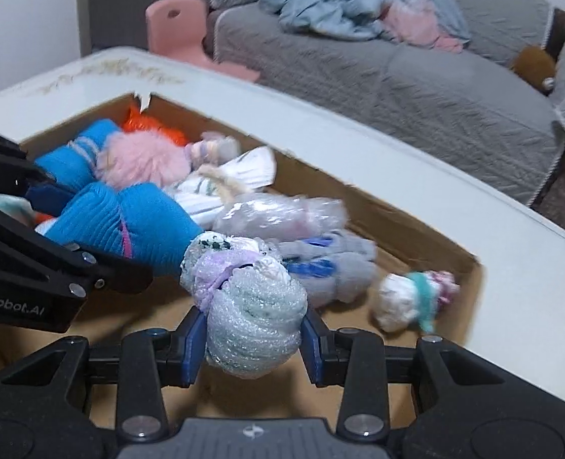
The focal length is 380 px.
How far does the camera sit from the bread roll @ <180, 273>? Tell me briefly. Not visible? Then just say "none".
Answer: none
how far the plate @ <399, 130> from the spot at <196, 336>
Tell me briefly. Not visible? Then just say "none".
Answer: none
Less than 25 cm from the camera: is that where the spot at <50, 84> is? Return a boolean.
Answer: False
